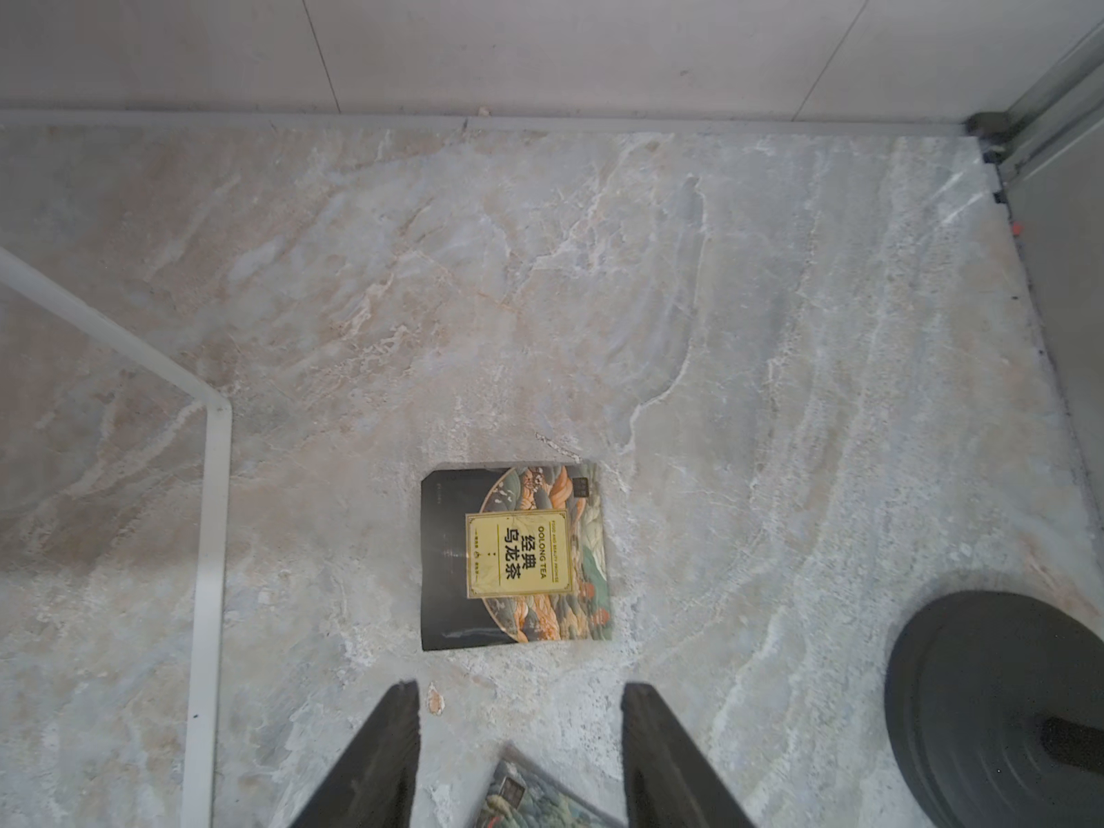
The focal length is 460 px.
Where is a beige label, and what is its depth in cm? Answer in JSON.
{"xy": [518, 544], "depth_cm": 23.1}
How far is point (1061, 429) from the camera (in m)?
0.256
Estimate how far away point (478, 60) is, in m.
0.281
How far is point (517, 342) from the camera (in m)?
0.261
